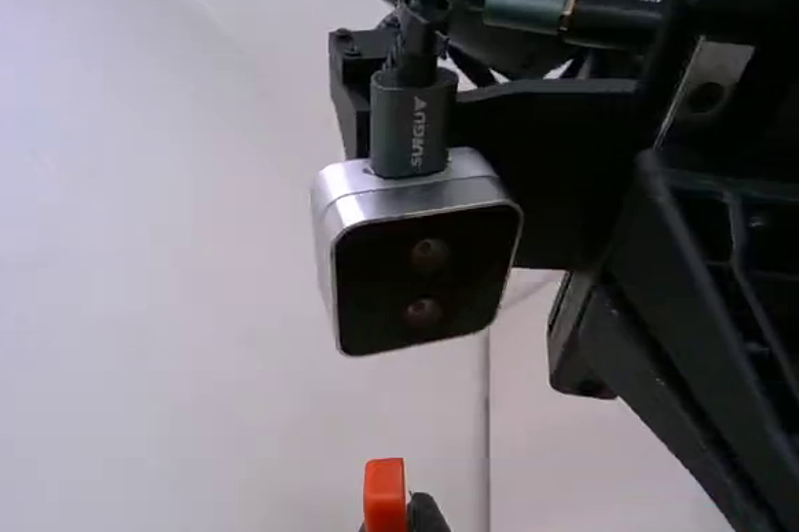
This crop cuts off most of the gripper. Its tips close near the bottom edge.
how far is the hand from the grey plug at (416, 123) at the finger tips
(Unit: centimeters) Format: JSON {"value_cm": 7.5}
